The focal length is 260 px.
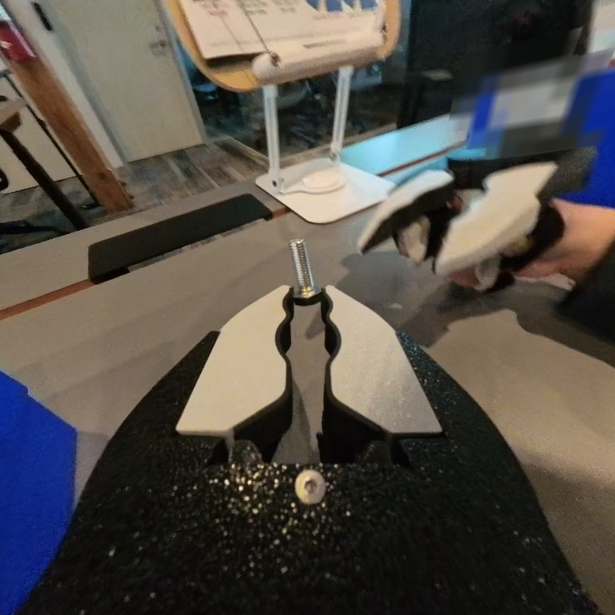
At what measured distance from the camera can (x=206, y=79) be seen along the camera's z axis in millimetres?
3157

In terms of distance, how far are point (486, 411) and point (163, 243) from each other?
0.41 metres

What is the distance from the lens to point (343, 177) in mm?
439

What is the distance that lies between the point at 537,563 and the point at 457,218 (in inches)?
5.08

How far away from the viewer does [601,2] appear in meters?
2.42

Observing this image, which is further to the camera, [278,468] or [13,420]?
[13,420]

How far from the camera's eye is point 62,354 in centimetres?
24.0

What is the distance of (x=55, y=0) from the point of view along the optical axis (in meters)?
2.13

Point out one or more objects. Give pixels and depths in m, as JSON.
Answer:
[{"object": "white stand", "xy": [319, 196], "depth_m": 0.411}, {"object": "black strip", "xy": [179, 229], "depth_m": 0.382}, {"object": "silver bolt", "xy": [301, 266], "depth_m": 0.118}]

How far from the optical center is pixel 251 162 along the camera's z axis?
8.523 feet

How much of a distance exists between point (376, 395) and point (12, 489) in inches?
6.90

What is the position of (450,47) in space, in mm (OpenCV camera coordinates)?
(606, -1100, 1093)

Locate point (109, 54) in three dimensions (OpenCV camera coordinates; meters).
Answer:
(-1.883, -2.399, 2.448)

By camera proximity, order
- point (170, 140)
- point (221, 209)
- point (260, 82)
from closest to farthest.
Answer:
1. point (260, 82)
2. point (221, 209)
3. point (170, 140)

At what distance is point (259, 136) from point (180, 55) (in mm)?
1034

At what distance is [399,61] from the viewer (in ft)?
8.81

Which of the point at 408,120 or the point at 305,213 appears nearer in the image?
the point at 305,213

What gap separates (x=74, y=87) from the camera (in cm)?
240.7
